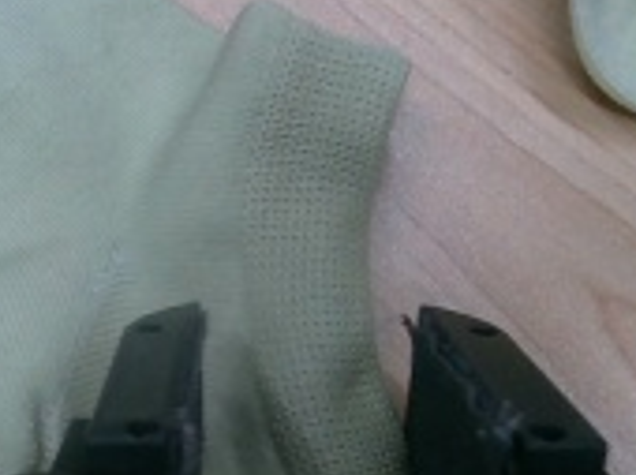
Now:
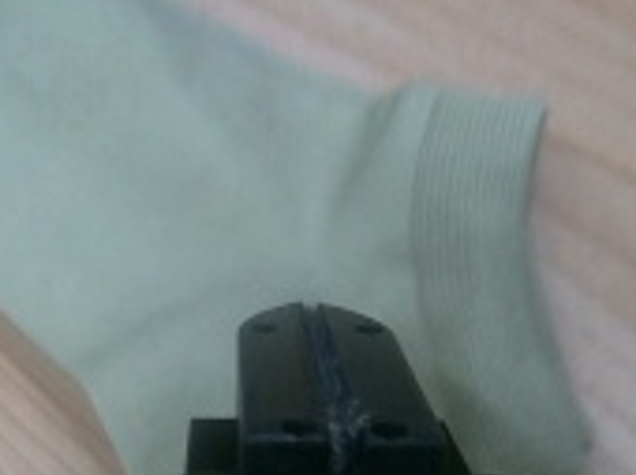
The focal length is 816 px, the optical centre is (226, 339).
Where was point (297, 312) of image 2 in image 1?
moved
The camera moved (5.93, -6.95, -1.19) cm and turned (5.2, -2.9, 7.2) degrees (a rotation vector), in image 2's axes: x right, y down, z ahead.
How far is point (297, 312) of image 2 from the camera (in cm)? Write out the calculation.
Same point in image 1: it moved, so can't triangulate
Depth by eye ~ 11.2 cm
